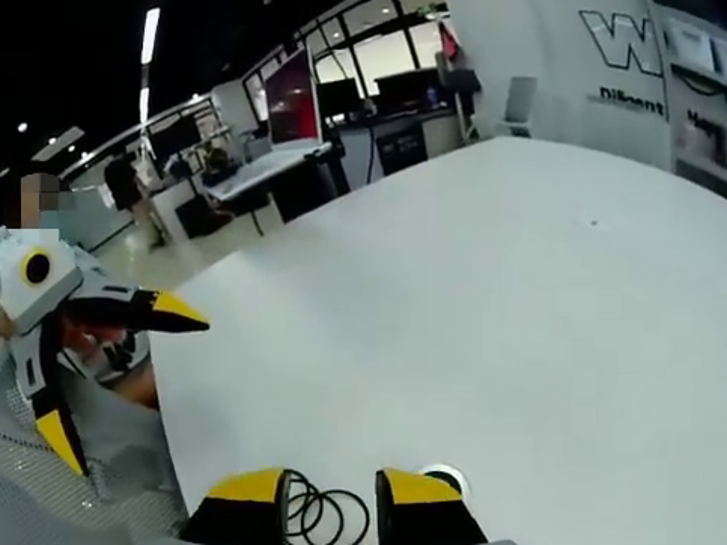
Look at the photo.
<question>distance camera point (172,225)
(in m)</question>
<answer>3.369 metres</answer>
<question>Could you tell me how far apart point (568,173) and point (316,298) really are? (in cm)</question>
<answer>61.6 centimetres</answer>
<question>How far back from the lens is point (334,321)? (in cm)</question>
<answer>32.8 centimetres</answer>
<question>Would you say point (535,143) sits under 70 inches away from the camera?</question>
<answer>yes</answer>
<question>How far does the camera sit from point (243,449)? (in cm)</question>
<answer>21.3 centimetres</answer>
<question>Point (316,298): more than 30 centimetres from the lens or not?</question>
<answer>yes</answer>
